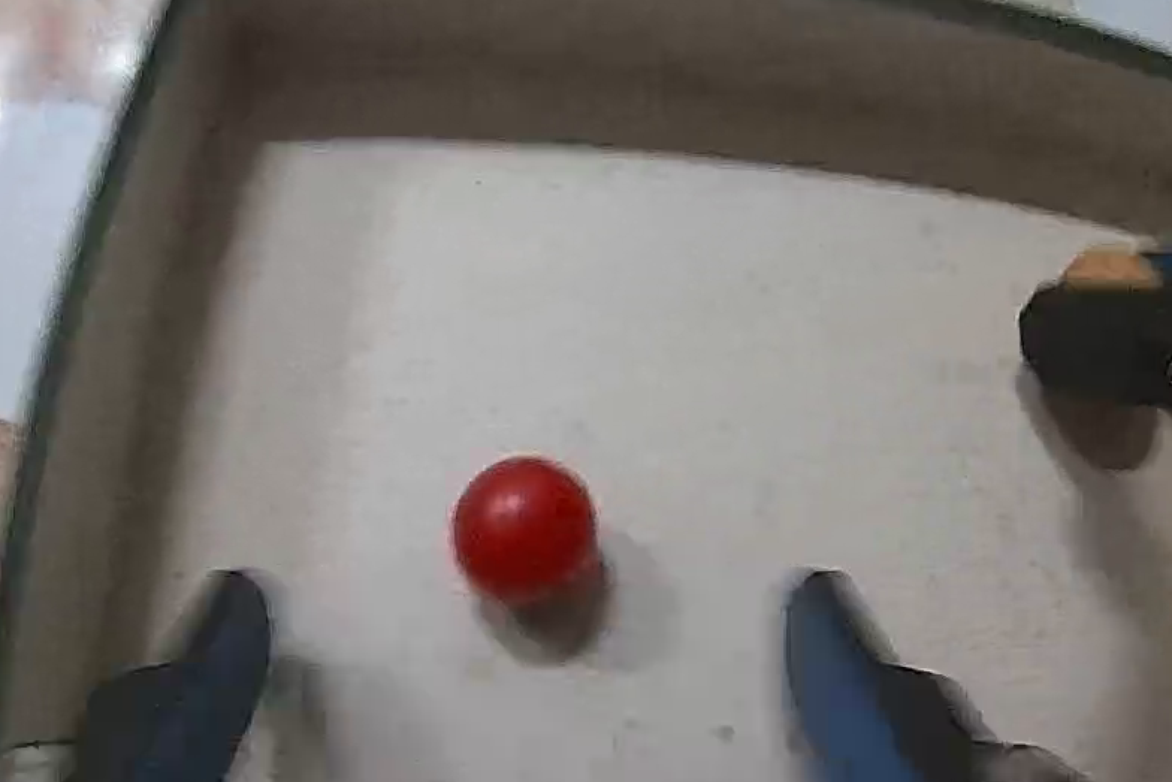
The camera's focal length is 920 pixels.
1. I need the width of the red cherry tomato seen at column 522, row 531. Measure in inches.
Approximately 0.8 inches.
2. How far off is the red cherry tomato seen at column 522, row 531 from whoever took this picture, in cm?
About 11.6 centimeters.
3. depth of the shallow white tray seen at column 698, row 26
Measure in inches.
6.0 inches, roughly.
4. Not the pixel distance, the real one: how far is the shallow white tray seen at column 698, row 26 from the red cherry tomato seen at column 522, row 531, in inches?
Just about 3.6 inches.
